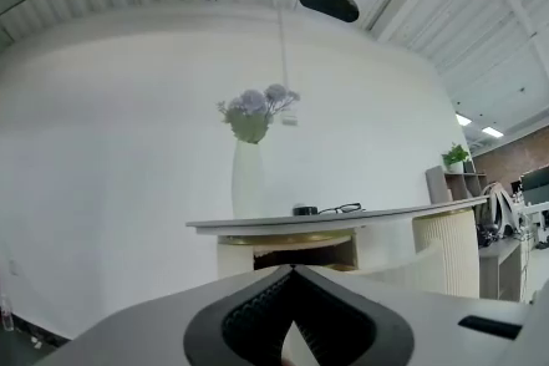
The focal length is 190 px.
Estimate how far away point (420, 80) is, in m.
1.62
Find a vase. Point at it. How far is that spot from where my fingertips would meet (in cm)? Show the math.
Where the fingertips would meet: pixel (306, 256), depth ~ 11.0 cm
Vase: pixel (247, 169), depth ~ 41.5 cm
Forward = object depth - fingertip depth = 41.5 - 11.0 = 30.5 cm
Right of the fingertips ~ -11.3 cm
Down from the fingertips ~ -5.3 cm
Total distance = sqrt(forward**2 + right**2 + down**2) = sqrt(30.5**2 + (-11.3)**2 + (-5.3)**2) = 33.0 cm
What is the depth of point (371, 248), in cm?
100.8
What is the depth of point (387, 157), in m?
1.20
